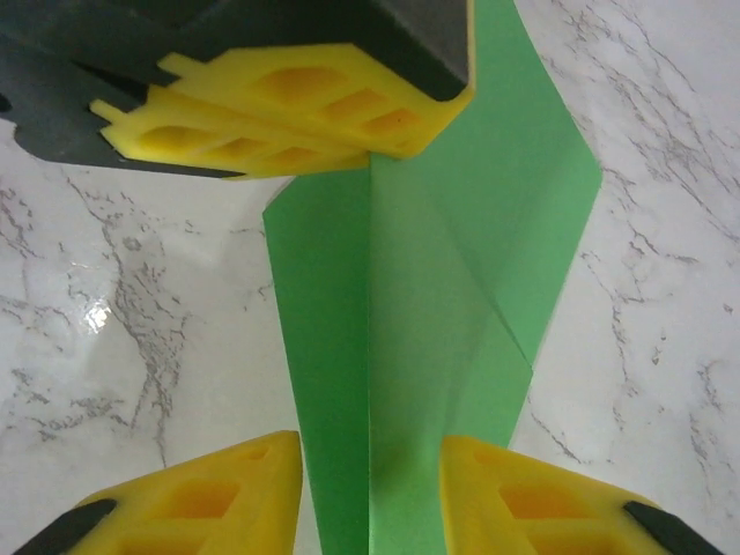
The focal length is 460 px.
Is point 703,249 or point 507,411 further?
point 703,249

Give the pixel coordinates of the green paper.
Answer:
[439, 301]

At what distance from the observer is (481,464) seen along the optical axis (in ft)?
0.251

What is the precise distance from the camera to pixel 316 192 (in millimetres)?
147

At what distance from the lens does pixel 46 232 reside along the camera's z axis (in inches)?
5.15

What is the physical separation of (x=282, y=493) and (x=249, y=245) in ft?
0.273

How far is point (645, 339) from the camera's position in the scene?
156 millimetres

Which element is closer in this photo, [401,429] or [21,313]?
[401,429]

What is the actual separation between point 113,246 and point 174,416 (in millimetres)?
54

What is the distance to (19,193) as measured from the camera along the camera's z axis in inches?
5.30

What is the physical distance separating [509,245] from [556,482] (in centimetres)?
8.6

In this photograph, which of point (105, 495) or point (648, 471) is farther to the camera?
point (648, 471)

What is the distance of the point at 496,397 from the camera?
0.417 ft

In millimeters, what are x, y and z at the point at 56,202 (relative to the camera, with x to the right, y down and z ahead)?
(-94, -24, 136)

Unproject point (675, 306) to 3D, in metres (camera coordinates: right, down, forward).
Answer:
(0.112, 0.009, 0.165)

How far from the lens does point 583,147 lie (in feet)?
0.602

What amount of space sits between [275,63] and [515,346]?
11.5 centimetres

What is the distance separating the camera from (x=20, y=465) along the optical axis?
10.5cm
